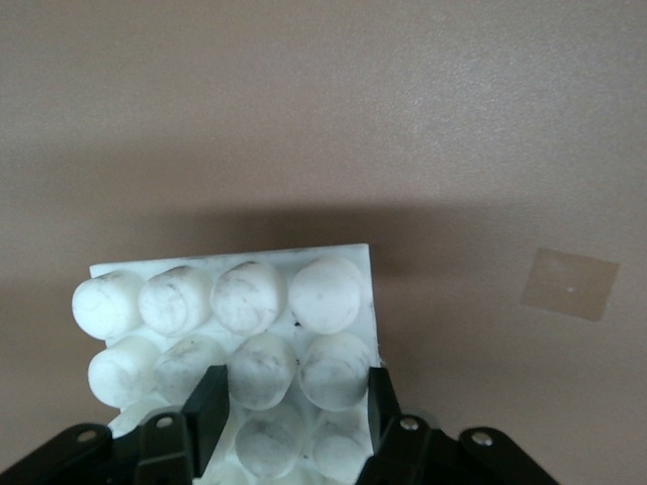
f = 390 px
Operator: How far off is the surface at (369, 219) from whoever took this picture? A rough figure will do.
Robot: around 0.15 metres
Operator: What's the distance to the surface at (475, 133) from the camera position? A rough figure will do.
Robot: around 0.14 metres
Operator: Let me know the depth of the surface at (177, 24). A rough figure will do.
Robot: around 0.15 metres
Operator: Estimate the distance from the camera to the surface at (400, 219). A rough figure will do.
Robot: around 0.15 metres
